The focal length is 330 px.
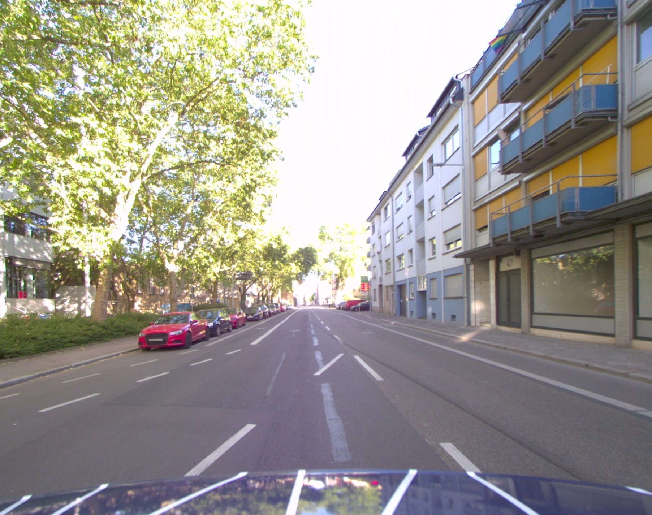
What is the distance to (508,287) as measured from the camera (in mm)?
14753

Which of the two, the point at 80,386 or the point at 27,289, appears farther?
the point at 27,289

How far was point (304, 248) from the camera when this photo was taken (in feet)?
165

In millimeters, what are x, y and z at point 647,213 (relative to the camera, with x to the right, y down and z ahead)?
(7751, -956, 8835)

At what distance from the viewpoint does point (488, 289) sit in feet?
57.2

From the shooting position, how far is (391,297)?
1377 inches

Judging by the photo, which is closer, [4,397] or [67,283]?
[4,397]

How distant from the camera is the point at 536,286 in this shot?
44.0 feet

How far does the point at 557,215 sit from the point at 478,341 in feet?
17.0

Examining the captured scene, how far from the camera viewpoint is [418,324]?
70.7ft

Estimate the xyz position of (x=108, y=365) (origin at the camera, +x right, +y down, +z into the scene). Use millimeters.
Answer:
(-6780, 3348, 9364)

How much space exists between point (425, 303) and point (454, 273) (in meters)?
7.08

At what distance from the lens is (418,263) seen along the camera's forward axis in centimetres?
2662

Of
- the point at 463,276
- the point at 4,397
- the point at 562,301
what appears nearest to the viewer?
the point at 4,397

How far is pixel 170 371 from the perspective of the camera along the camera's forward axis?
807 centimetres

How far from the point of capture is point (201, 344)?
1375 cm

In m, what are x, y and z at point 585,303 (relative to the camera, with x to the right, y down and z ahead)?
(10.01, 1.90, 13.40)

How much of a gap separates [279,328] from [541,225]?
49.6 feet

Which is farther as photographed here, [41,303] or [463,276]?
[41,303]

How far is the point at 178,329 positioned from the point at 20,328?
5.22m

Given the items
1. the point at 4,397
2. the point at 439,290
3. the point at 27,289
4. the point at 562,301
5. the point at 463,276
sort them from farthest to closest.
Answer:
the point at 27,289 > the point at 439,290 > the point at 463,276 > the point at 562,301 > the point at 4,397

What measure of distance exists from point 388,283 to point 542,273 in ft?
73.5

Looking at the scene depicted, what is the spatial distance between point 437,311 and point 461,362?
13.9 meters
